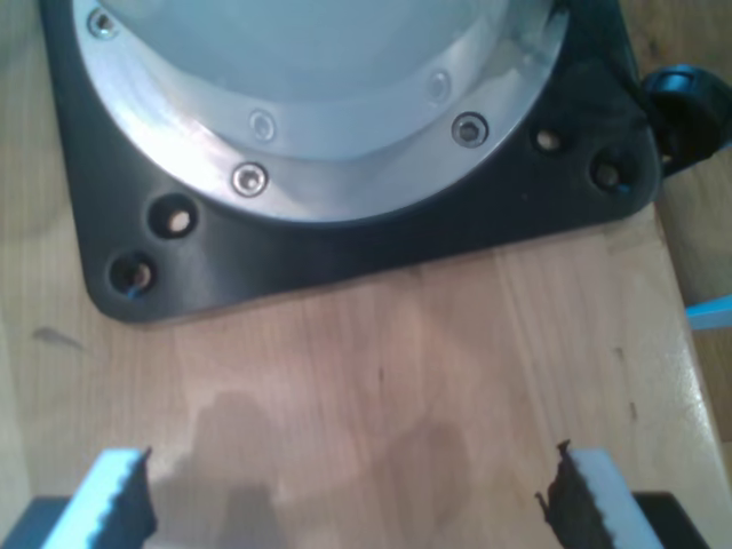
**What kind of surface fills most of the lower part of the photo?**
A light wooden tabletop

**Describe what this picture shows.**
A black plate with a round, shiny metal piece bolted to it sits on a light wooden table, with two gripper fingertips visible at the bottom corners.

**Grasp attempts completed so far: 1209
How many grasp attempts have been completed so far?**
So far, 1209 grasp attempts have been completed.

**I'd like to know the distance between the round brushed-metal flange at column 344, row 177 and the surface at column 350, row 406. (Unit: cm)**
around 5.7 centimeters

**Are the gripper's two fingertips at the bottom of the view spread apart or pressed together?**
Spread apart

